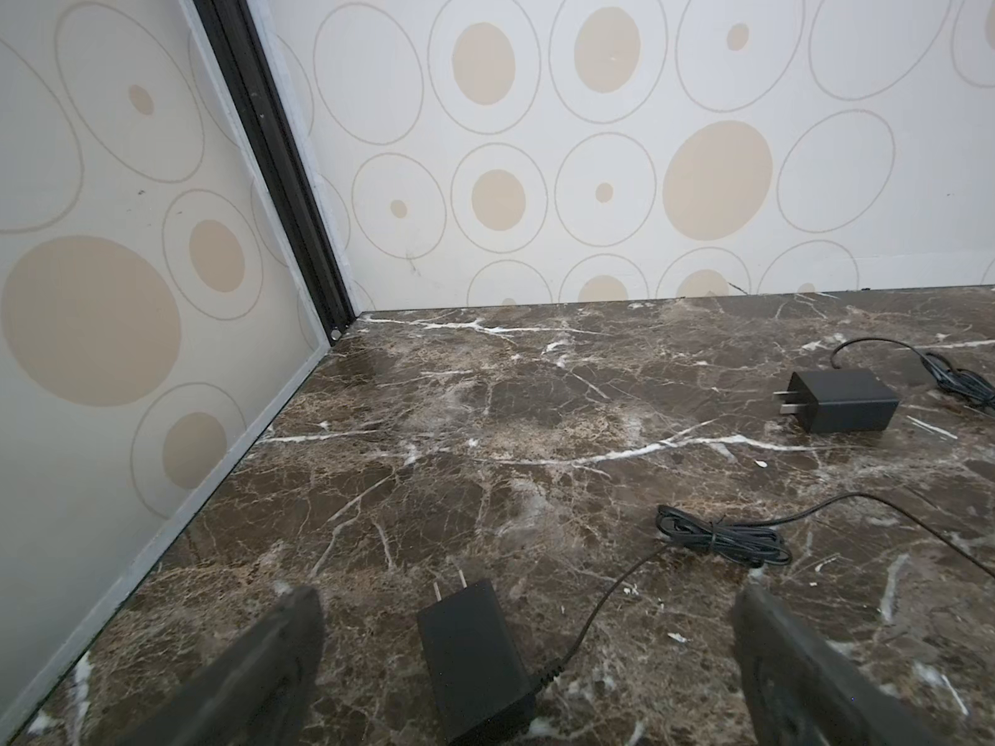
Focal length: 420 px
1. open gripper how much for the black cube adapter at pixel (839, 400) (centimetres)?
4.0
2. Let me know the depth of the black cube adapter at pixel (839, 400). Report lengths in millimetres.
261
